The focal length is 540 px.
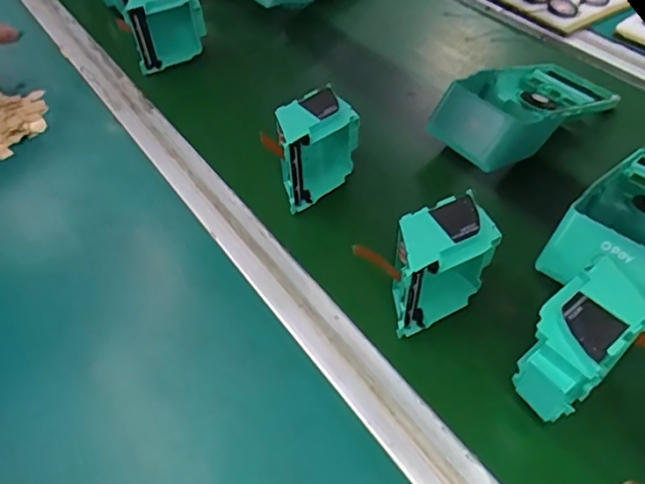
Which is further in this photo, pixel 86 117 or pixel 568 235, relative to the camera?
pixel 86 117

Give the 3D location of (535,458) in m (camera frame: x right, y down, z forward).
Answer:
(0.126, 0.129, 0.326)

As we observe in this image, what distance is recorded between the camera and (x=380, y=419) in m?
0.322

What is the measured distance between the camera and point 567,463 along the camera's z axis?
31.7 cm

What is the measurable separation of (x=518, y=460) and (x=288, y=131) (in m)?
0.263

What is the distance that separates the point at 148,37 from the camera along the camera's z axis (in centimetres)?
56.9

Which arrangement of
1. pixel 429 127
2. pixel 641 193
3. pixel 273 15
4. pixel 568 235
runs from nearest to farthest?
pixel 568 235 → pixel 641 193 → pixel 429 127 → pixel 273 15

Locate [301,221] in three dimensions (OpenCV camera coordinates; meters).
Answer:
(-0.017, -0.017, 0.445)

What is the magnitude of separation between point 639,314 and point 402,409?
0.139 metres

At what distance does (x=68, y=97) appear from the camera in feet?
1.883

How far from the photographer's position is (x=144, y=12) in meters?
0.540

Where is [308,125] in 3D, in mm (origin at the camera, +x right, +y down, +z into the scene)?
(-11, -86, 397)

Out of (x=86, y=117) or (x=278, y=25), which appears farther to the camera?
(x=278, y=25)

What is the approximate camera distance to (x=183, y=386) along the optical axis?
1.305ft

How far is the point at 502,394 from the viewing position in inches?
13.45

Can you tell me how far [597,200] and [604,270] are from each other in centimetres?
12.7

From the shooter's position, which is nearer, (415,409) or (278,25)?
(415,409)

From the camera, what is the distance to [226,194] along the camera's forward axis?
0.448 meters

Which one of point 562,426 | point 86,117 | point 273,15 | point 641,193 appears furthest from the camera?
point 273,15

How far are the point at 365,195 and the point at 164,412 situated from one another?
0.229m

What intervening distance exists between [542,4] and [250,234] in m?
0.445

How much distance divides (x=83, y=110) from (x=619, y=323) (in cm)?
50.1

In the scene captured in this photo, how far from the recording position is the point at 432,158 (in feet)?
1.576
